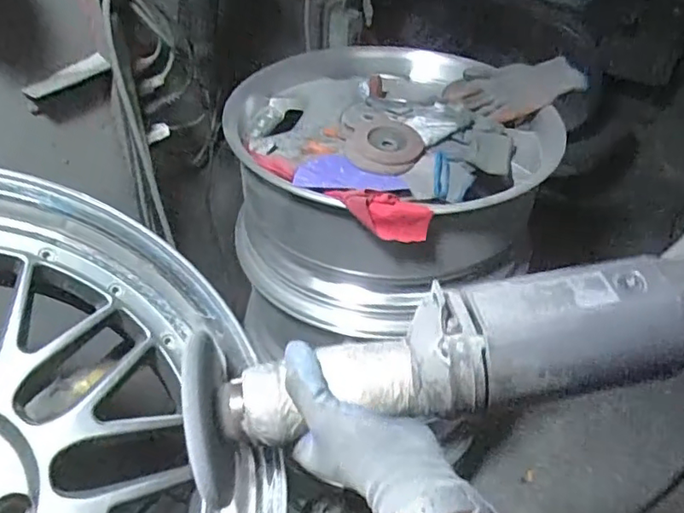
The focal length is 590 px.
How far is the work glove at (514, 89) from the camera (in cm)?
97.0
